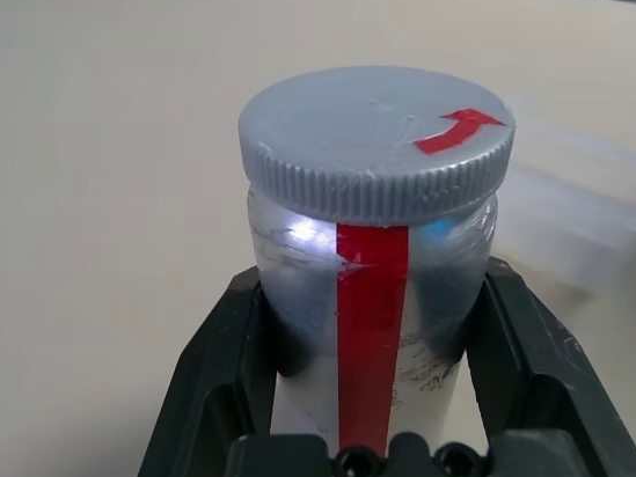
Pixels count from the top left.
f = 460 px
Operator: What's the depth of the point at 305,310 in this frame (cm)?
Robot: 8.6 centimetres
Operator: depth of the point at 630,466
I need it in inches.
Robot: 2.3 inches
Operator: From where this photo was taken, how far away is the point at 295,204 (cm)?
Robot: 7.3 centimetres
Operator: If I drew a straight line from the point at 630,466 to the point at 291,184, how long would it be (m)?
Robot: 0.062 metres
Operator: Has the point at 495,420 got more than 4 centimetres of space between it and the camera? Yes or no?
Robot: yes
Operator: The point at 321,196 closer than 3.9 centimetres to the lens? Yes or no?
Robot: no
